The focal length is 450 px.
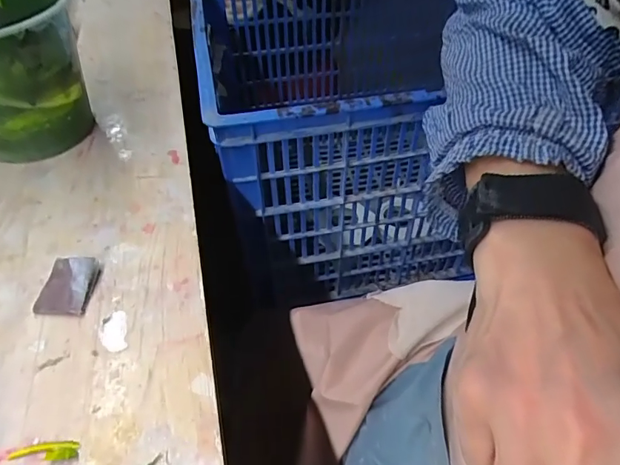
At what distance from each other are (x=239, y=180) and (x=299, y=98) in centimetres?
52.6

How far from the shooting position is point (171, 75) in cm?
57.7

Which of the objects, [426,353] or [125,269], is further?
[426,353]

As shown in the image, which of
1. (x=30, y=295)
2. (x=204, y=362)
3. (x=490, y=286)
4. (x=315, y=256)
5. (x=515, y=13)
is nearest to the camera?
(x=490, y=286)

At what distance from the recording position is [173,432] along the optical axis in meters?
0.29

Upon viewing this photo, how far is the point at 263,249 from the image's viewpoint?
688mm

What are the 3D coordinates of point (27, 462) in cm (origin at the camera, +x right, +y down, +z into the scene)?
(-17.1, 13.9, 27.5)

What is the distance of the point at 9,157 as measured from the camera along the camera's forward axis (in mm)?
464

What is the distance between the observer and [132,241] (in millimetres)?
396

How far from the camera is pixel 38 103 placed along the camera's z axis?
423 millimetres

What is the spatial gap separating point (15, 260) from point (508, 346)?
386 millimetres

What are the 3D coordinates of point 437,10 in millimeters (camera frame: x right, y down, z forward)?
(271, -472, 966)

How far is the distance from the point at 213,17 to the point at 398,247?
1.647 ft

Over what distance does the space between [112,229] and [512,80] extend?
1.105 ft

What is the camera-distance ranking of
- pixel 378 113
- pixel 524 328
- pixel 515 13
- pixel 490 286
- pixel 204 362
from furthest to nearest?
pixel 378 113 > pixel 204 362 > pixel 515 13 > pixel 490 286 > pixel 524 328

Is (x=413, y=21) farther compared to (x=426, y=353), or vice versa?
(x=413, y=21)

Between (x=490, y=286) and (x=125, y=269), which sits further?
(x=125, y=269)

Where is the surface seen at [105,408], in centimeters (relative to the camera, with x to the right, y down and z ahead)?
(-13.4, 11.6, 29.8)

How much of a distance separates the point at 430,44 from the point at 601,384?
3.241 feet

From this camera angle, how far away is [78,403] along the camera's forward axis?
30.1cm

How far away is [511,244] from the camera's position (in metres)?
0.20

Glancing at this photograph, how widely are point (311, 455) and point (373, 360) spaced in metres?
0.11

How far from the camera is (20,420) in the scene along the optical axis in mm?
292
